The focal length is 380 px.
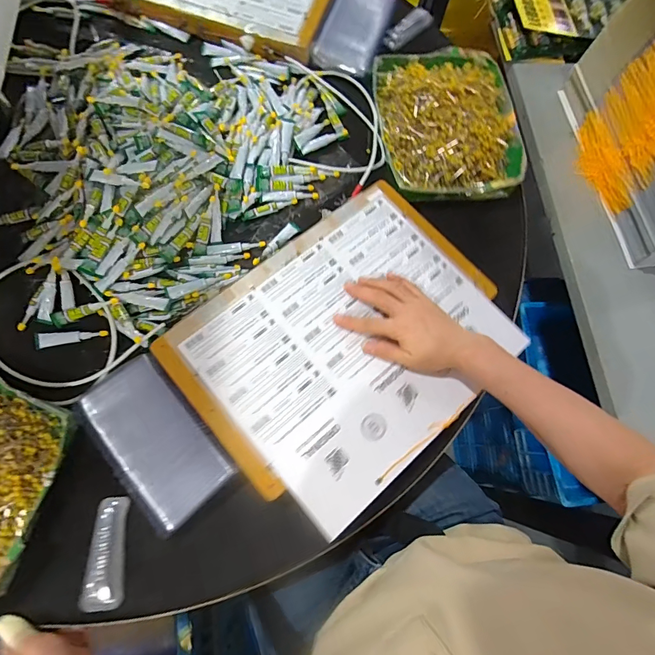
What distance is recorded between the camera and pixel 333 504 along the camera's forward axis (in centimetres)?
42.0

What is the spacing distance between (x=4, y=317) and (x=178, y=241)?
24.1cm

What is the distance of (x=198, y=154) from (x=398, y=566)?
0.582 m

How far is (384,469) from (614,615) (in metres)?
0.245

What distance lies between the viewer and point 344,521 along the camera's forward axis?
41.5 cm

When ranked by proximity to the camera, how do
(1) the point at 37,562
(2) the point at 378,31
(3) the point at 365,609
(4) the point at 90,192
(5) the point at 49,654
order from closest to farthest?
(3) the point at 365,609 < (5) the point at 49,654 < (1) the point at 37,562 < (4) the point at 90,192 < (2) the point at 378,31

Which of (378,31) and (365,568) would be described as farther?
(378,31)

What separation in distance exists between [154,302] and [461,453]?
1123mm

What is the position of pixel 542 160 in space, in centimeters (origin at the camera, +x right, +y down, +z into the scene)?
(37.8, -29.4, 67.3)

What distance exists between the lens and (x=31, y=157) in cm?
56.7

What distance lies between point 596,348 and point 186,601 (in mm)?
660

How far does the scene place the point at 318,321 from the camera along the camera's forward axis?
483 mm

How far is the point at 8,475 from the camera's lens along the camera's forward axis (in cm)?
41.3

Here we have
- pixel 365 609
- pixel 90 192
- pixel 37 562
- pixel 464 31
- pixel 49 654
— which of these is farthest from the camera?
pixel 464 31

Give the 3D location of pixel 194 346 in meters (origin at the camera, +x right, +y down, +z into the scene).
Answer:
(-0.160, 0.023, 0.461)

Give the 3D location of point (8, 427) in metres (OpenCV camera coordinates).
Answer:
(-0.361, 0.113, 0.433)

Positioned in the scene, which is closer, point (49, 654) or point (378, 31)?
point (49, 654)

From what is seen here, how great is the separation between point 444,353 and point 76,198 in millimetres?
530

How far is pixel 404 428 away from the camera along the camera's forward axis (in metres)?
0.451

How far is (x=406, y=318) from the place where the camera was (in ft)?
1.518

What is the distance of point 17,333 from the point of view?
19.38 inches

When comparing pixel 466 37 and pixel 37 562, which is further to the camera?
pixel 466 37

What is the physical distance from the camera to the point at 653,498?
31.6 centimetres
